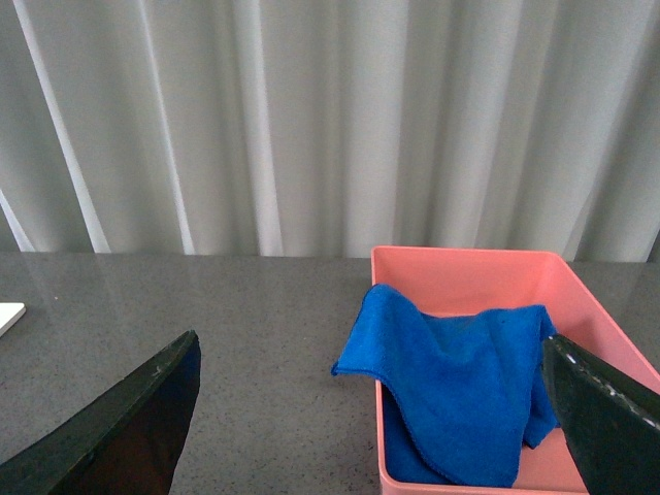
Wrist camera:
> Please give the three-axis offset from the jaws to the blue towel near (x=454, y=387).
10.9 centimeters right / 23.6 centimeters down / 19.7 centimeters forward.
